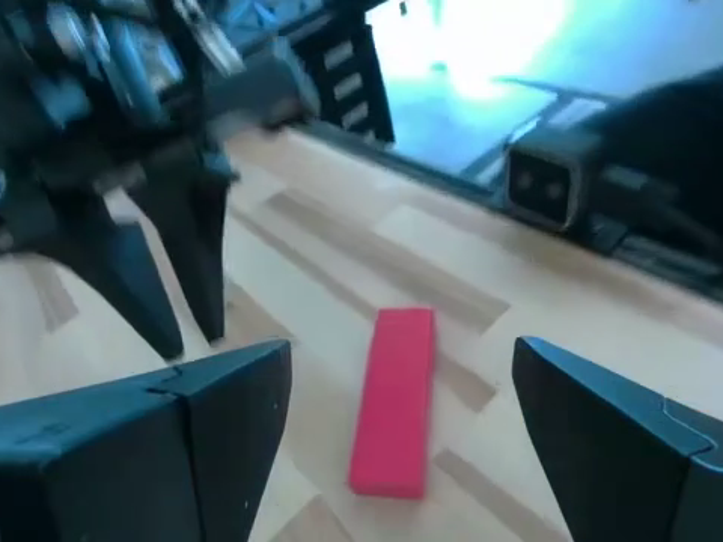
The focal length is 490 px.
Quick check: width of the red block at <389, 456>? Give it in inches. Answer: ~1.2 inches
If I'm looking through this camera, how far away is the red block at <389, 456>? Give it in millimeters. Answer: ~197 millimeters
